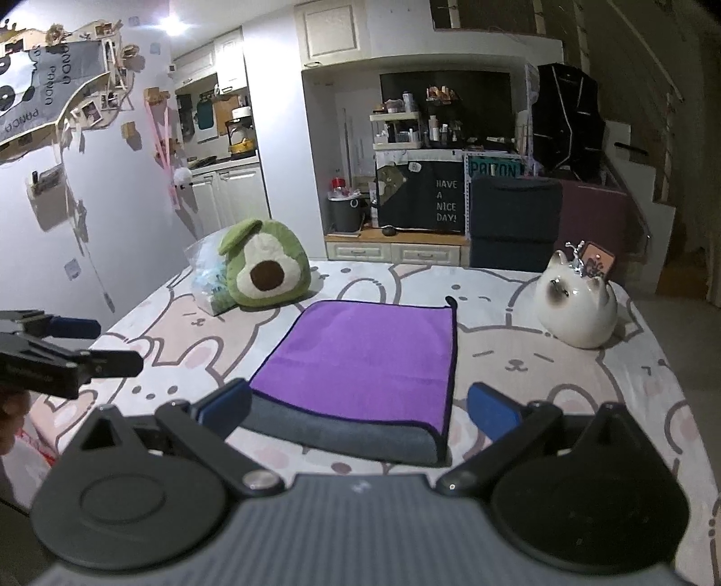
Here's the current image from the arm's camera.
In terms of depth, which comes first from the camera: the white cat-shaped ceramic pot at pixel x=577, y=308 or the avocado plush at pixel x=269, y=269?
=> the white cat-shaped ceramic pot
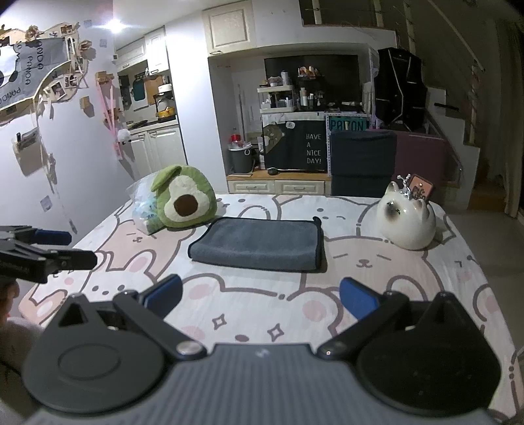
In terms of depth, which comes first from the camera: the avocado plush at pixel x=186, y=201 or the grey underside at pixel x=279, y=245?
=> the grey underside
